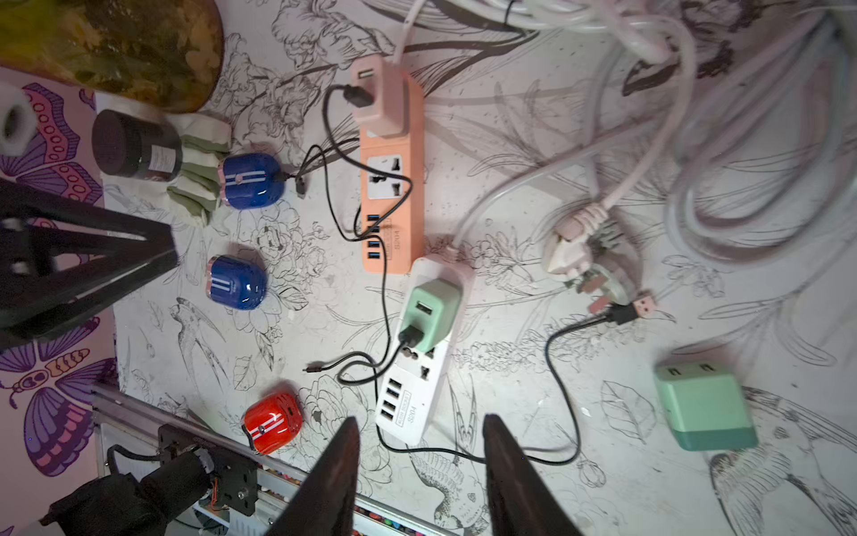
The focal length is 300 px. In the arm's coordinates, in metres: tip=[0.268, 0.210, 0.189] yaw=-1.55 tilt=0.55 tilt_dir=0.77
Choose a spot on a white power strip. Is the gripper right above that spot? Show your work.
White power strip: pixel (415, 374)
Spot straight below the gripper: (504, 311)
Error right in the image ~ -0.071 m
Error up in the image ~ -0.053 m
Image right, in the arm's axes = (cos(yaw), sin(yaw)) = (cos(-1.55), sin(-1.55)) = (0.021, -1.000)
Image up, in the arm's axes = (-sin(yaw), cos(yaw)) = (1.000, 0.021)
Move = error right * image right + error up * image up = -0.071 * (0.021, -1.000) + (-0.053) * (1.000, 0.021) = (-0.054, 0.070) m
Goal = tip + move = (0.268, 0.210) + (-0.054, 0.070) = (0.214, 0.280) m
Length of the move = sqrt((-0.054)**2 + 0.070**2) = 0.088 m
Lined up (within 0.02 m)? 0.088 >= 0.02, so no
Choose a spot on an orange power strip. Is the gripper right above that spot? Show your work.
Orange power strip: pixel (385, 153)
Spot straight below the gripper: (504, 311)
Error right in the image ~ -0.096 m
Error up in the image ~ 0.126 m
Image right, in the arm's axes = (cos(yaw), sin(yaw)) = (cos(-1.55), sin(-1.55)) = (0.021, -1.000)
Image up, in the arm's axes = (-sin(yaw), cos(yaw)) = (1.000, 0.021)
Move = error right * image right + error up * image up = -0.096 * (0.021, -1.000) + 0.126 * (1.000, 0.021) = (0.124, 0.099) m
Goal = tip + move = (0.268, 0.210) + (0.124, 0.099) = (0.392, 0.309) m
Length of the move = sqrt(0.124**2 + 0.099**2) = 0.159 m
Lined up (within 0.02 m)? 0.159 >= 0.02, so no
